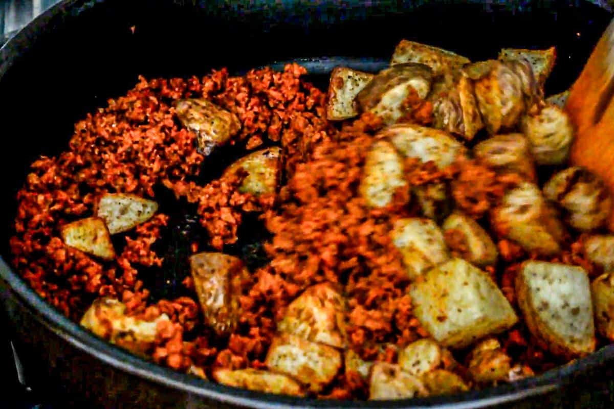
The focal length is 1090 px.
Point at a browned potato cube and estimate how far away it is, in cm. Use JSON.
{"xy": [218, 288], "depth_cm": 39.2}
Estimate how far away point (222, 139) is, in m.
0.458
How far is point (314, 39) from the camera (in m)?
0.515
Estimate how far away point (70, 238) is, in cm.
41.2
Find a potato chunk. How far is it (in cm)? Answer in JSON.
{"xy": [460, 304], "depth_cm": 36.3}
